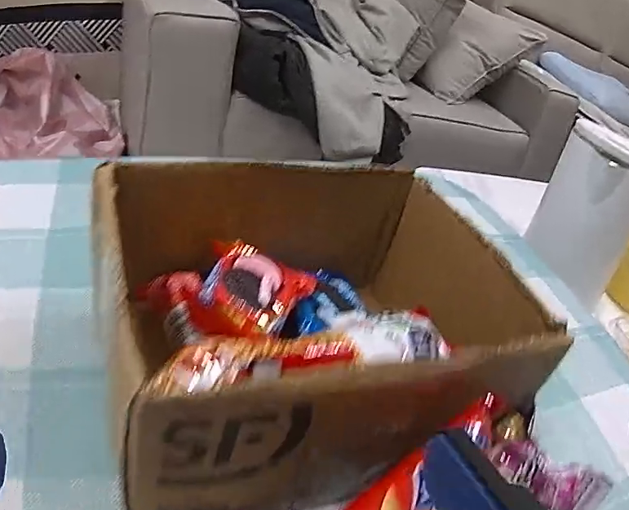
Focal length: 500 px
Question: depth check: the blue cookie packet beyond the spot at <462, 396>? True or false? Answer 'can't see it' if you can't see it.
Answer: True

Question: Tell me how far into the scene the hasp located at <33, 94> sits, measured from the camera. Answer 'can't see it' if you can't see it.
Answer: can't see it

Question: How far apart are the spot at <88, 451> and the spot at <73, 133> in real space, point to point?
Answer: About 135.5 cm.

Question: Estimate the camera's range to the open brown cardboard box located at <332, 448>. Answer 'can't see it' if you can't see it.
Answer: It's 19.4 cm away.

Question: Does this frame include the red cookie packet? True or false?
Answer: True

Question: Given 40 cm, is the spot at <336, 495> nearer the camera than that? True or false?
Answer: True

